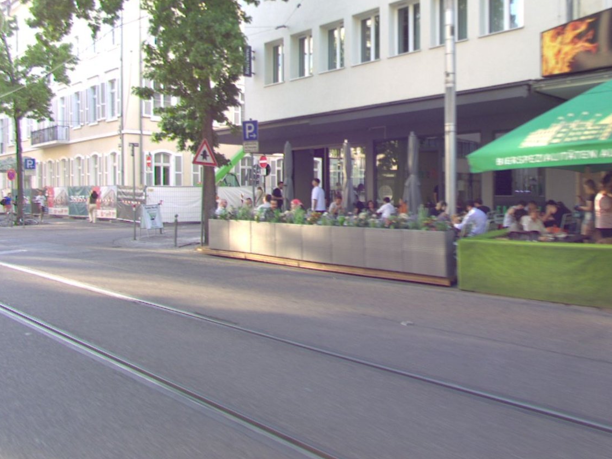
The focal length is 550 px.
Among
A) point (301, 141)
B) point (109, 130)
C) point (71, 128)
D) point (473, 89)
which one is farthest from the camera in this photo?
point (71, 128)

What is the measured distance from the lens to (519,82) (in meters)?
13.1

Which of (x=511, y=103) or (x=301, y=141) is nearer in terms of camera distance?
(x=511, y=103)

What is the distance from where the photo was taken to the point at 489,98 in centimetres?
1132

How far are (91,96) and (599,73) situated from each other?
3204 cm

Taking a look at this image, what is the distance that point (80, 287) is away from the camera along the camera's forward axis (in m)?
10.1

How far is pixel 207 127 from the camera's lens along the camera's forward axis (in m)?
16.2

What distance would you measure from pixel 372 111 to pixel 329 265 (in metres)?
4.81

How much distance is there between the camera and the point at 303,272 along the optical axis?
38.6ft

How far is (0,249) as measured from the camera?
18.2 meters

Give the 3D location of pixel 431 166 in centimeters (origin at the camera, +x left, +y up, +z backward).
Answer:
(-459, 225, -1940)

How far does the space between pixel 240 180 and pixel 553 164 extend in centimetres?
2998

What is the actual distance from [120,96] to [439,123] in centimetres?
2186

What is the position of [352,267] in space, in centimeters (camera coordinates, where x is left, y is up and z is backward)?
(-92, -71, -1065)

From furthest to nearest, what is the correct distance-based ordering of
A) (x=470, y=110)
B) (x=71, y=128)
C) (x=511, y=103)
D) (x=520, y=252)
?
1. (x=71, y=128)
2. (x=470, y=110)
3. (x=511, y=103)
4. (x=520, y=252)

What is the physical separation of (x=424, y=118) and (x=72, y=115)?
95.7ft

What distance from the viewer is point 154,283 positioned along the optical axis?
10.4m

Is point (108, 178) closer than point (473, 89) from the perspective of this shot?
No

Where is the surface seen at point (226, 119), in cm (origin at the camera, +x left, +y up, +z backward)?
(241, 333, -1725)

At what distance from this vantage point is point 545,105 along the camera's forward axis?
12297mm

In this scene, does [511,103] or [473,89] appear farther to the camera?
[473,89]

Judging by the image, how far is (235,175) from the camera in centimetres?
3586

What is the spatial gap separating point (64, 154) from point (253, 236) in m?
29.9
